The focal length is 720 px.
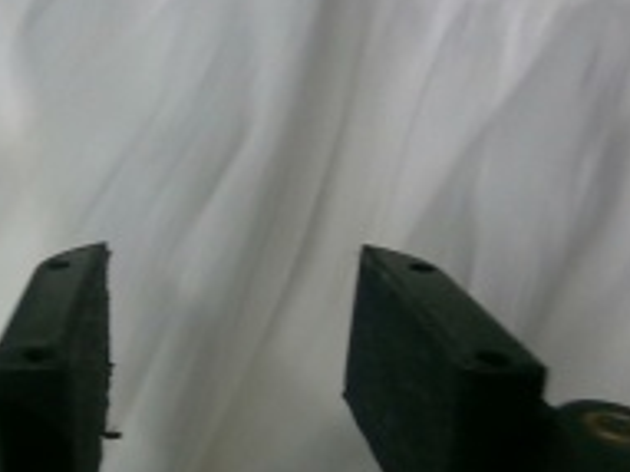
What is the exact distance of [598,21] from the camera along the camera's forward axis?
0.246m

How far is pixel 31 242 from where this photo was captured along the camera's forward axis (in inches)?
8.26

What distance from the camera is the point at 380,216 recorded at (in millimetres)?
218

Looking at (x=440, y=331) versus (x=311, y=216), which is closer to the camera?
(x=440, y=331)

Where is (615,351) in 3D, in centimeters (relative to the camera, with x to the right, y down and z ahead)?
(6.9, 2.8, 18.6)

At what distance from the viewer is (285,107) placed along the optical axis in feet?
0.748

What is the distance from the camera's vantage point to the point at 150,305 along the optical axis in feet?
0.636

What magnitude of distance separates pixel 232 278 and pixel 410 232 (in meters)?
0.053

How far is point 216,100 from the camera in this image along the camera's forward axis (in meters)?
0.230

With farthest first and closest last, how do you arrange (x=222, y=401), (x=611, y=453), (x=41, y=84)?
(x=41, y=84) > (x=222, y=401) > (x=611, y=453)

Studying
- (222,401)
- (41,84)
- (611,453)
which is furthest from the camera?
(41,84)

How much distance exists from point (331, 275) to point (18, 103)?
0.125 metres

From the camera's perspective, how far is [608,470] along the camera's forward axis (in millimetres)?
70

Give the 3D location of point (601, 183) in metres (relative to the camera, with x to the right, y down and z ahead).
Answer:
(0.074, -0.014, 0.212)

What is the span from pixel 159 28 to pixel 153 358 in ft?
0.414

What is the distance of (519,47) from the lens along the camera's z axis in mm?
245

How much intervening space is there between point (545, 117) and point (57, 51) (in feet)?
0.532

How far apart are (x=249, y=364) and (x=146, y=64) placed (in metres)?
0.116

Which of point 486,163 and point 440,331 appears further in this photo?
point 486,163

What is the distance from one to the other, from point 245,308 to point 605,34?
0.139 metres

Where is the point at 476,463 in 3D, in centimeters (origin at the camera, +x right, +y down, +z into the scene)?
(1.6, 2.4, 7.9)

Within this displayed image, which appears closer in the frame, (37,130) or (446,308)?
(446,308)

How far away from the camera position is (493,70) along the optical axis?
241mm
